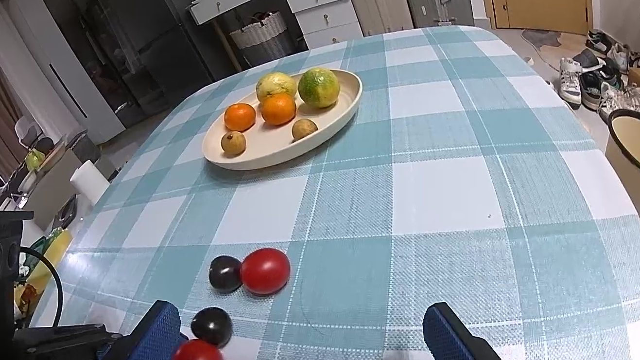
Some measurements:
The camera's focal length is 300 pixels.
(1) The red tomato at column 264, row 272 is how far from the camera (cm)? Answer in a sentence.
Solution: Relative to the camera, the red tomato at column 264, row 272 sits at a depth of 17.7 centimeters.
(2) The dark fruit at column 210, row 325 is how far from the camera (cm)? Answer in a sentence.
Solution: Relative to the camera, the dark fruit at column 210, row 325 sits at a depth of 16.8 centimeters.
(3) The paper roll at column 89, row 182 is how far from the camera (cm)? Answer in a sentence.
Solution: Relative to the camera, the paper roll at column 89, row 182 sits at a depth of 57.7 centimeters.
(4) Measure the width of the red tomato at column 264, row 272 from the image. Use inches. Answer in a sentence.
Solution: The physical width of the red tomato at column 264, row 272 comes out to 1.2 inches.
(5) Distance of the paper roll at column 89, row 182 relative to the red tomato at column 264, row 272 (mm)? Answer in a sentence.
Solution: From the red tomato at column 264, row 272 to the paper roll at column 89, row 182 it is 643 millimeters.
